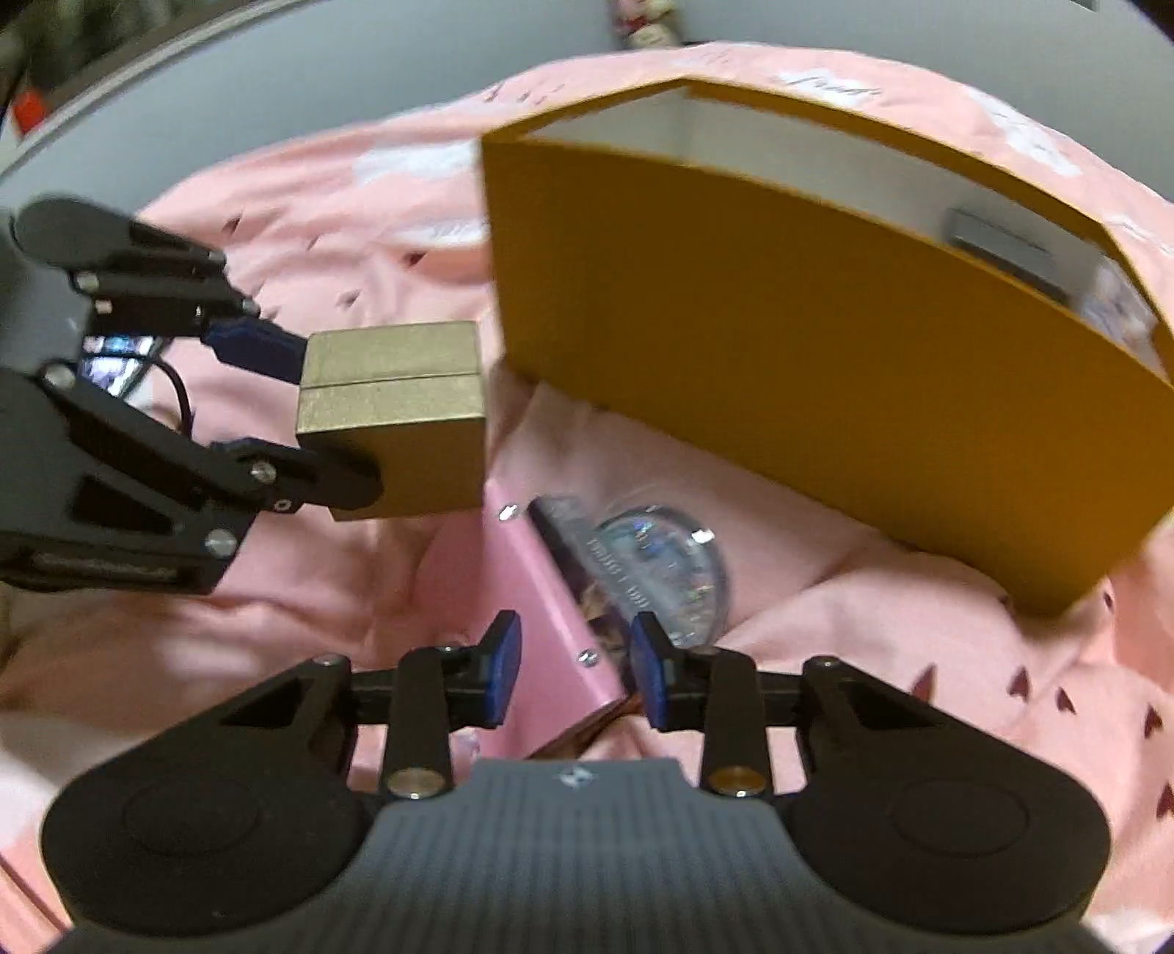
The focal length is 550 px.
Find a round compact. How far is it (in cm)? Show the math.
Pixel: (674, 558)
Edge pixels: (639, 508), (722, 631)
Size in pixels = √((722 - 639)² + (631 - 508)²) = 148 px
Actual size ≈ 6.0 cm
Depth = focal length × actual size / size in pixels = 550 × 6.0 / 148 = 22.3 cm
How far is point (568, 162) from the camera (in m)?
0.160
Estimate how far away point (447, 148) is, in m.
0.376
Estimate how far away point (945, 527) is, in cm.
17.4
